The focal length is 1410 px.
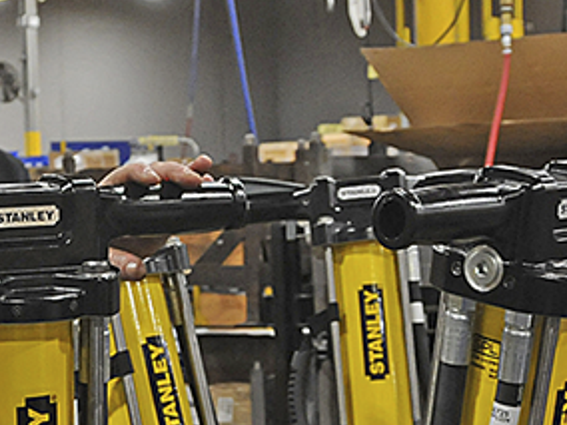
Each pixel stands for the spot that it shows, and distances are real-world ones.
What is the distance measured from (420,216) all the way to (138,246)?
46cm

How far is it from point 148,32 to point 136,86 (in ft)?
2.45

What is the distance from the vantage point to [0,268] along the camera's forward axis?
1.09 m

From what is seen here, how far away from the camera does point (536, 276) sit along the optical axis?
133 centimetres

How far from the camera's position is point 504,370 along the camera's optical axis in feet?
4.40

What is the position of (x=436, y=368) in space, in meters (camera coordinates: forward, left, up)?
(1.43, -0.15, -0.15)

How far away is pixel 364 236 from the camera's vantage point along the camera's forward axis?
196cm

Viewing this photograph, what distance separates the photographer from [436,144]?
12.0 ft

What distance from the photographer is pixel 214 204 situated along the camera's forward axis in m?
1.36

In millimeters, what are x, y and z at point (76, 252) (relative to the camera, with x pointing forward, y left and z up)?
(1144, 167, -32)

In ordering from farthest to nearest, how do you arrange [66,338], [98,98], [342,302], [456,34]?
1. [98,98]
2. [456,34]
3. [342,302]
4. [66,338]

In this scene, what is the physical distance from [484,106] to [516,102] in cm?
12

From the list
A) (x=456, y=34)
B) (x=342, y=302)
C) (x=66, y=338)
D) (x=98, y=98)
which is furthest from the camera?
(x=98, y=98)

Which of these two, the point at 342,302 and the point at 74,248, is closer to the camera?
the point at 74,248

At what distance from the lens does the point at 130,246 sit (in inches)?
63.9

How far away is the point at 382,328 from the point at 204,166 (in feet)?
1.79

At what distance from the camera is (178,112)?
18898 mm

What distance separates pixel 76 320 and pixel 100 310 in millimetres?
21

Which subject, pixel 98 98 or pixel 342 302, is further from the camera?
pixel 98 98

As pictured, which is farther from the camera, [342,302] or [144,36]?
[144,36]

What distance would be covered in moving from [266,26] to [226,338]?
16.4 meters

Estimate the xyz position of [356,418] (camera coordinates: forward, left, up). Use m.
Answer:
(1.96, -0.10, -0.28)

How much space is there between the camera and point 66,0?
57.7 feet
